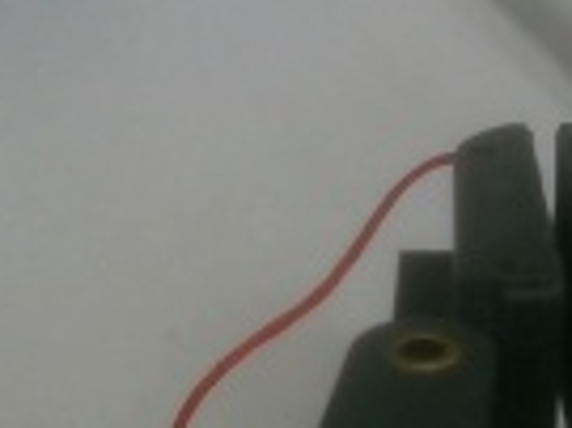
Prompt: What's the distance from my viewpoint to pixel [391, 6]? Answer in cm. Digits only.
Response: 21.9

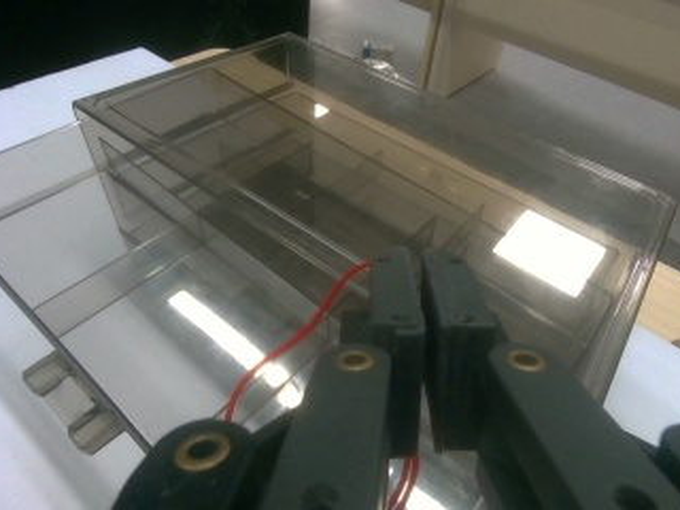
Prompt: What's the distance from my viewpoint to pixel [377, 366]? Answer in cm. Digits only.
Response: 6.8

